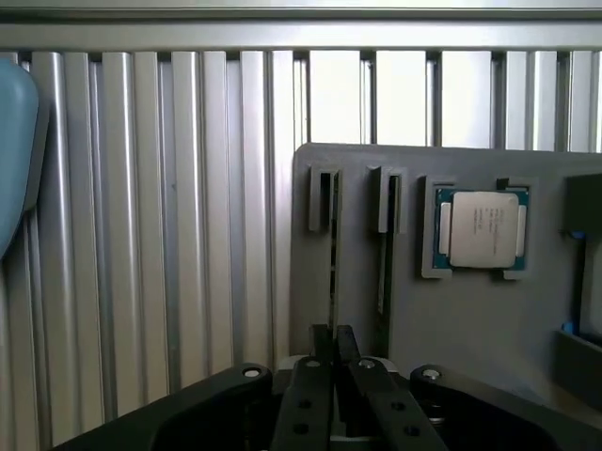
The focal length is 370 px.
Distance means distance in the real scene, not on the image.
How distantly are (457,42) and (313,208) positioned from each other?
132mm

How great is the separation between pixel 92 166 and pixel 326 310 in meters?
0.162

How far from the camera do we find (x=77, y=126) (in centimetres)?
21.6

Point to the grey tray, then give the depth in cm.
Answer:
(470,319), 21.6 cm

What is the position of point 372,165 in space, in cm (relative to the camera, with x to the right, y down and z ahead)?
(4.1, -3.6, 21.0)

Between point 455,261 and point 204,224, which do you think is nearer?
point 455,261

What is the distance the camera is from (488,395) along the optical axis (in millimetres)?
89

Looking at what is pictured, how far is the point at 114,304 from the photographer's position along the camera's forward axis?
22.1 centimetres

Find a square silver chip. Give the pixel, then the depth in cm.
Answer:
(482, 228), 19.9 cm

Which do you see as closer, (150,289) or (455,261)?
(455,261)

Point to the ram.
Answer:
[332,272]

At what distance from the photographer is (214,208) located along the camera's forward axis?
0.220m

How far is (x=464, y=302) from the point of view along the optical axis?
8.48 inches

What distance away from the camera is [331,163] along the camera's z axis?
21.0 cm

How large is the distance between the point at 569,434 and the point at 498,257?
0.141 meters

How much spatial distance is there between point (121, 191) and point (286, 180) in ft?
0.321

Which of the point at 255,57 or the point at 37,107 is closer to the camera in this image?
the point at 37,107

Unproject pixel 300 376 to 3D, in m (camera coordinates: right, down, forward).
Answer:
(0.000, 0.041, 0.103)

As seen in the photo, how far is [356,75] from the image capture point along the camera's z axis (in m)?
0.217

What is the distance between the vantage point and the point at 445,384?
0.313 feet
